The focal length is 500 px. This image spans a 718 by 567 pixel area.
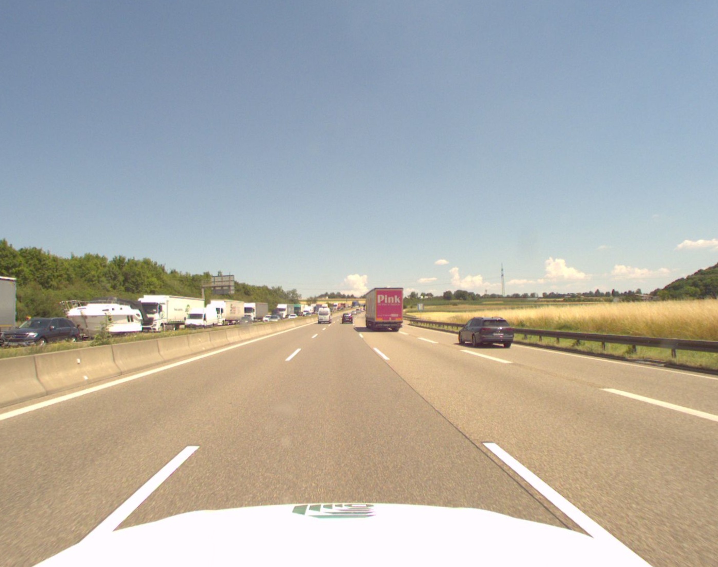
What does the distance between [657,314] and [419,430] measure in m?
18.7

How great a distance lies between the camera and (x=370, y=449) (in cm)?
565

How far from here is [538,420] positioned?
7.29 metres

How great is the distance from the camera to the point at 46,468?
4816mm

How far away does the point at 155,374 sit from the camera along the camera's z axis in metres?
13.0

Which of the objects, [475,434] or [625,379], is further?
[625,379]

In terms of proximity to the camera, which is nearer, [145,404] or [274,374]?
[145,404]

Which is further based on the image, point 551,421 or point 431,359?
point 431,359

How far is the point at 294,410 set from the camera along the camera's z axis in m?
7.99

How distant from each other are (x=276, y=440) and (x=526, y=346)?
20721 mm

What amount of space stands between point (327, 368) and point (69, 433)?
28.9ft

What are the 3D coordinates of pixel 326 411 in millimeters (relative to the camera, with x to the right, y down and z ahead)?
(-550, 2053, 7999)

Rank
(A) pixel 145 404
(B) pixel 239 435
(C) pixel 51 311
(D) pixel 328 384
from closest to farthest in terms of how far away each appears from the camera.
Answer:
(B) pixel 239 435
(A) pixel 145 404
(D) pixel 328 384
(C) pixel 51 311

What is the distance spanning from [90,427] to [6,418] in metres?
1.71

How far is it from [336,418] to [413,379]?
5.01 metres

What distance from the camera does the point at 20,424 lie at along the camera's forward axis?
6.90m

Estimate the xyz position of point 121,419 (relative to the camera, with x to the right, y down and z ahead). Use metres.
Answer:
(-3.58, 2.03, 7.20)

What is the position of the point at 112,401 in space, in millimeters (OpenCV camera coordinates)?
(-4559, 2142, 8814)

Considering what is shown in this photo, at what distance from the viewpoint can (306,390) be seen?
33.2 feet

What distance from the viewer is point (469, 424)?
700 centimetres

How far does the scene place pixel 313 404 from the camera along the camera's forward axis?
852 centimetres

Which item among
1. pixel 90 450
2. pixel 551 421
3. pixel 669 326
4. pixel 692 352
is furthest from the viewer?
pixel 669 326

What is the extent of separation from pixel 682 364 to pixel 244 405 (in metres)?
12.7
